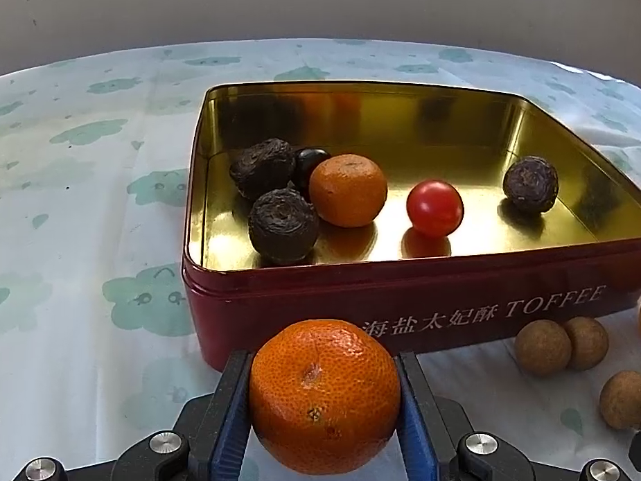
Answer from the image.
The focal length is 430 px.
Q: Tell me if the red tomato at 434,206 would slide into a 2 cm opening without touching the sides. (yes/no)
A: No
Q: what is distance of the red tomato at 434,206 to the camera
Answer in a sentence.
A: The depth of the red tomato at 434,206 is 21.1 cm.
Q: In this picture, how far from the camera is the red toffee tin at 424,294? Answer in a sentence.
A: The distance between the lens and the red toffee tin at 424,294 is 14.2 cm.
